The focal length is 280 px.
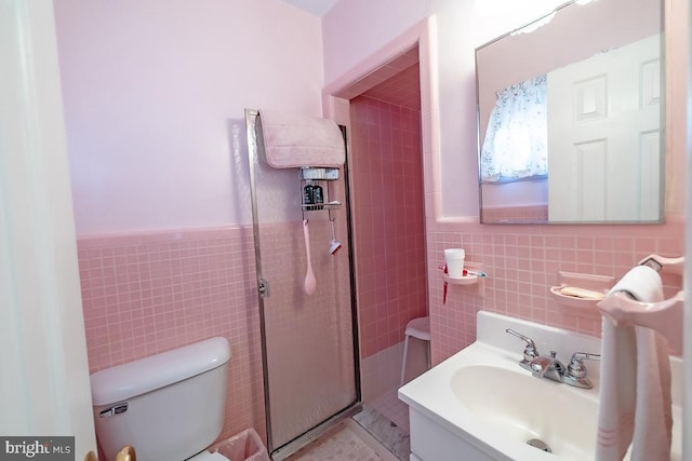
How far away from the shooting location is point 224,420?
1.30 meters

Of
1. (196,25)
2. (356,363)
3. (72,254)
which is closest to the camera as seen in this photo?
(72,254)

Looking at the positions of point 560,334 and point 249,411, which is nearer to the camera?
point 560,334

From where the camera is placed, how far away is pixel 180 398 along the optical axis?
104 cm

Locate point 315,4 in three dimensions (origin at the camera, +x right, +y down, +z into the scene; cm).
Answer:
(-17, -122, 151)

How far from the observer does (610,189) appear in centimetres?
73

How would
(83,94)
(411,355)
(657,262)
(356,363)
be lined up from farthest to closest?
(411,355)
(356,363)
(83,94)
(657,262)

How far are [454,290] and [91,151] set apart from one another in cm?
149

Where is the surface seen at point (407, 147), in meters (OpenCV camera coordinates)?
(0.48, -0.65, 2.20)

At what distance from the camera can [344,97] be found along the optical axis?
5.43ft

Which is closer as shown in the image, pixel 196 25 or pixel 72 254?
pixel 72 254

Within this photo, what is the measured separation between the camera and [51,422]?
37cm

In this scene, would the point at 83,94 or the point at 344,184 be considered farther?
the point at 344,184

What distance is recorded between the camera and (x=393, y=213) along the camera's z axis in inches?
82.5

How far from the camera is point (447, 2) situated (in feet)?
3.31

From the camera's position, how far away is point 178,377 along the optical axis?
1032 millimetres

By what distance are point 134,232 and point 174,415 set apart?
721 mm

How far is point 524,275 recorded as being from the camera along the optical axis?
892 mm

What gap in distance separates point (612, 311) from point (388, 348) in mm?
1848

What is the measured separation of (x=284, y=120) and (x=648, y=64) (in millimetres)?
1188

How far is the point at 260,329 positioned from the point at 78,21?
56.8 inches

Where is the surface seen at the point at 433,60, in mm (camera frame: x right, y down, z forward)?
(332, -647, 1065)

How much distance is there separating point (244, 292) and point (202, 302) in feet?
0.63
